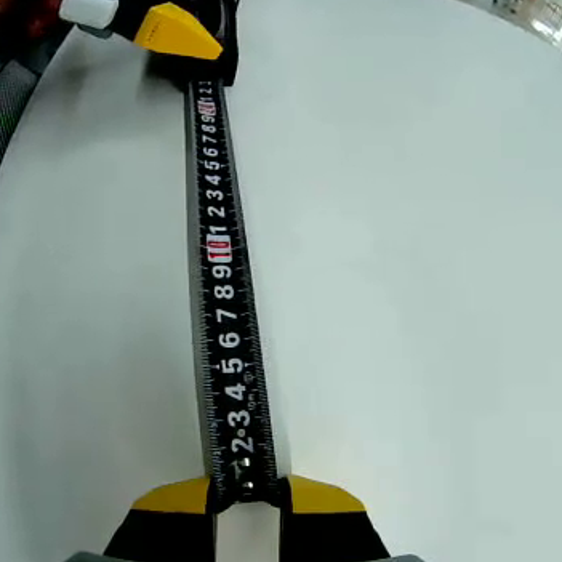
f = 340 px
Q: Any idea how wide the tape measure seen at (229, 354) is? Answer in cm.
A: 2.3
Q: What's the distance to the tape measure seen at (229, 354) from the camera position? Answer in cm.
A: 12.3
